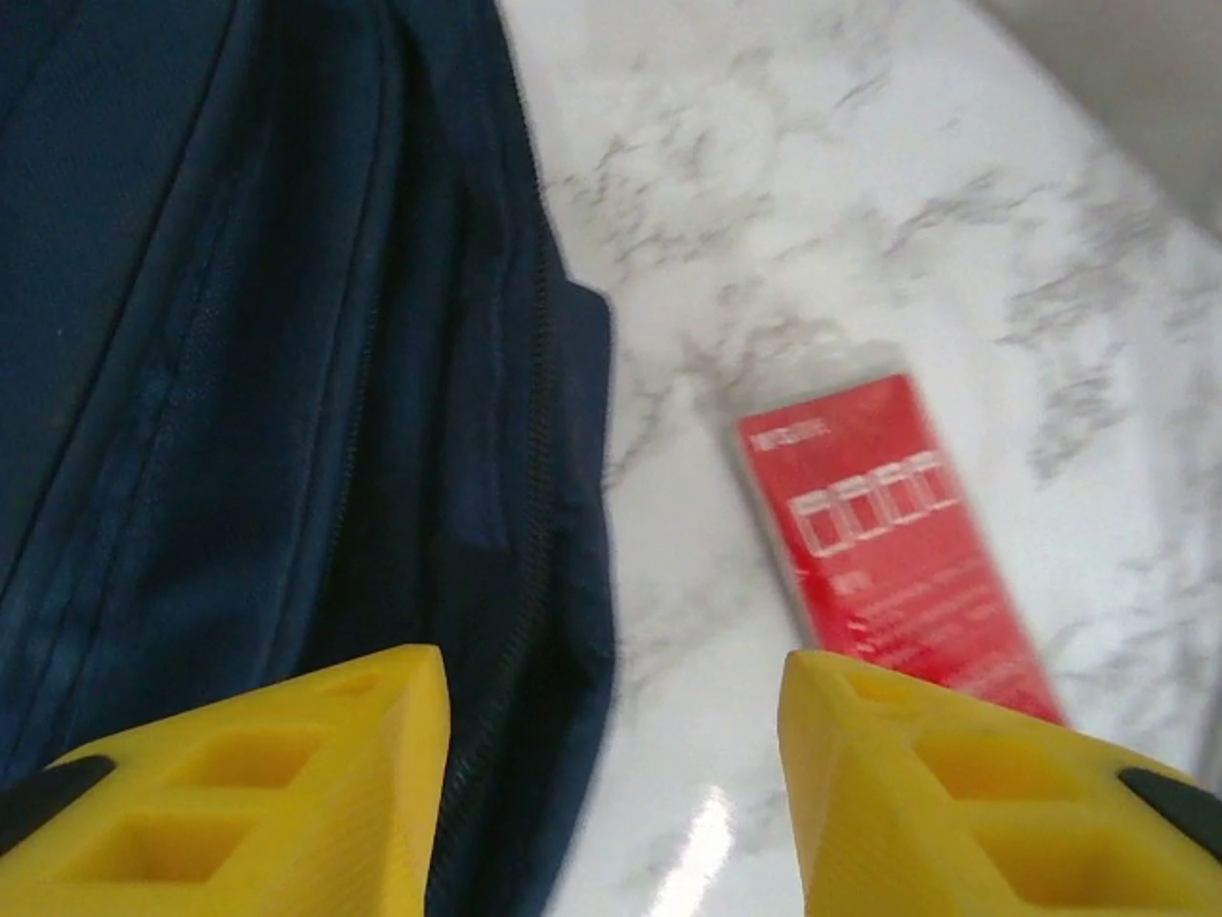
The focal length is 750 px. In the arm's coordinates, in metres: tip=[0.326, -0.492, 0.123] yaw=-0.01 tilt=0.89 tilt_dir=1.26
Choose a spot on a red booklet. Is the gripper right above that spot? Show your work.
Red booklet: pixel (888, 554)
Spot straight below the gripper: (473, 693)
Gap right in the image ~ 0.123 m
Gap up in the image ~ 0.042 m
Image right, in the arm's axes = (cos(yaw), sin(yaw)) = (cos(-0.01), sin(-0.01)) = (1.000, -0.010)
Image up, in the arm's axes = (-sin(yaw), cos(yaw)) = (0.010, 1.000)
Move = gap right * image right + gap up * image up = 0.123 * (1.000, -0.010) + 0.042 * (0.010, 1.000) = (0.123, 0.041) m
New position = tip + move = (0.326, -0.492) + (0.123, 0.041) = (0.449, -0.451) m
Distance to move = sqrt(0.123**2 + 0.041**2) = 0.130 m
Lined up (within 0.02 m)? 0.130 >= 0.02, so no
